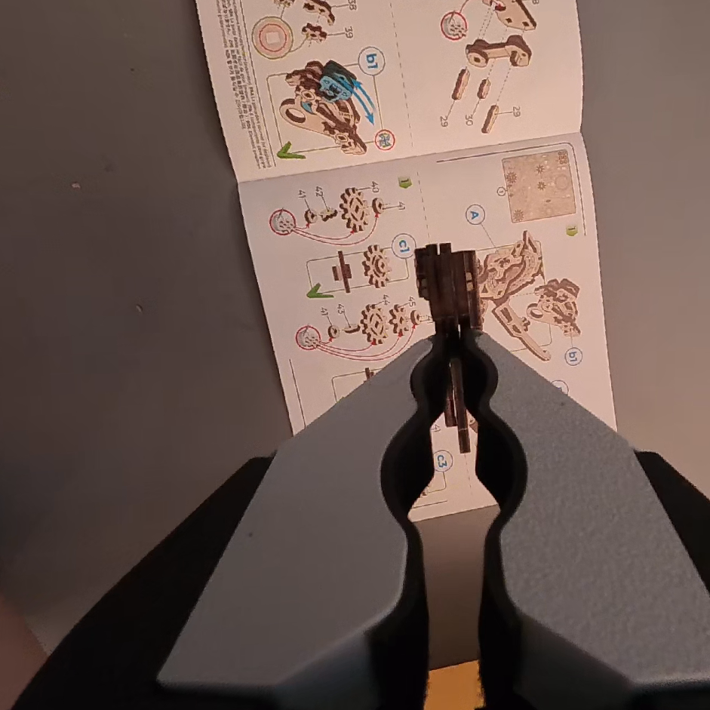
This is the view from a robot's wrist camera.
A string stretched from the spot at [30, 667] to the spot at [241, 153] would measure 8 in.
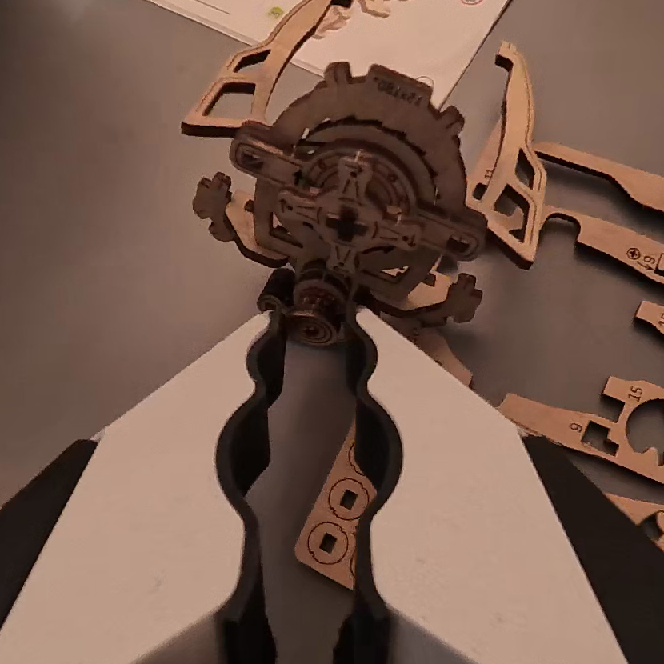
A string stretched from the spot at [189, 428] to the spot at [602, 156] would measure 6 in.
